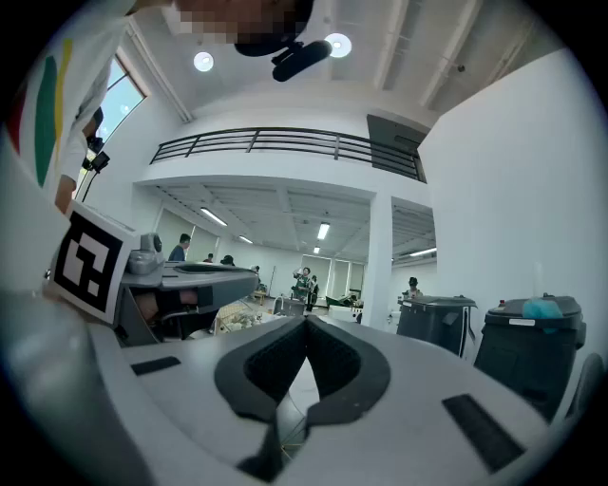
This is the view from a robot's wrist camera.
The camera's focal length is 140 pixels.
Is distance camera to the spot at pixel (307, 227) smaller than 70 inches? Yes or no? No.
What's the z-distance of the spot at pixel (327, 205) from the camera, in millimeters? Approx. 2883 millimeters.
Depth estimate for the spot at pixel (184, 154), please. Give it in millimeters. Approx. 2287 millimeters.
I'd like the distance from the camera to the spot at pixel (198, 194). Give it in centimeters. Approx. 301.2 centimeters.
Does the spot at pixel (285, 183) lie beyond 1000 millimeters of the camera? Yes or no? Yes.
